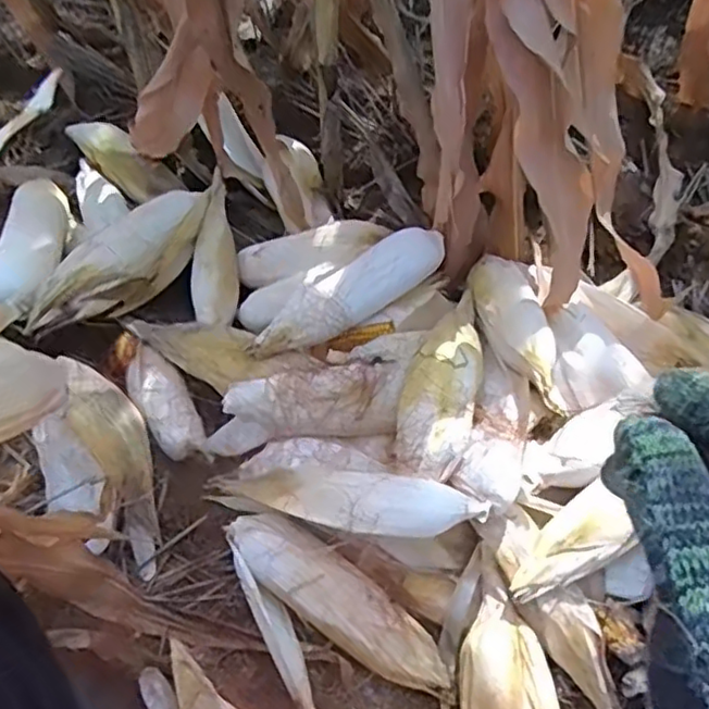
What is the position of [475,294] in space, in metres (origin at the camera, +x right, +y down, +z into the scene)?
(0.143, -0.071, 0.813)

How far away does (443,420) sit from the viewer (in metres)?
0.648

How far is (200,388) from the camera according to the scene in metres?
0.811

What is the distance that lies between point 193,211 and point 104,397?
294 millimetres

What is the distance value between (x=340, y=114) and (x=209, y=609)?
0.615 metres

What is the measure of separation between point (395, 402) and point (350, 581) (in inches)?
7.21

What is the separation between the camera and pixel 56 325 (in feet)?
2.637

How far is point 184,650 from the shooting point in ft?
2.159

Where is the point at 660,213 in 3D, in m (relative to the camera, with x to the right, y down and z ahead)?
(0.454, -0.209, 1.020)

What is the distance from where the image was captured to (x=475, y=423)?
685mm

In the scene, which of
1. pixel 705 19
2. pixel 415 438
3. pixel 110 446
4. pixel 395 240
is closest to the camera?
pixel 415 438

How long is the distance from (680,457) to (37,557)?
586 millimetres

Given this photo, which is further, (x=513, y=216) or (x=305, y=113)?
(x=305, y=113)

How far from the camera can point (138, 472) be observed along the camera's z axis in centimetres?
71.8

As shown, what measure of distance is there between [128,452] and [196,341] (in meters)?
0.145

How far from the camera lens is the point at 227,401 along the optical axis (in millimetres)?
696

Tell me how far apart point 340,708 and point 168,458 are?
1.035 feet

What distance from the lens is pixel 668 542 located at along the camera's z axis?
19.9 cm

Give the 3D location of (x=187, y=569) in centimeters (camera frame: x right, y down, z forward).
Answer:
(-17.6, 22.7, 72.6)

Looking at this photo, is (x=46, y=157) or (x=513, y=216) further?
(x=46, y=157)

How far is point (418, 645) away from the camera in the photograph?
65.9 centimetres

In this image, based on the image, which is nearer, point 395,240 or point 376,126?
point 395,240

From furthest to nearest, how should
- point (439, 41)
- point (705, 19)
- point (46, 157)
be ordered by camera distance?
point (46, 157), point (705, 19), point (439, 41)
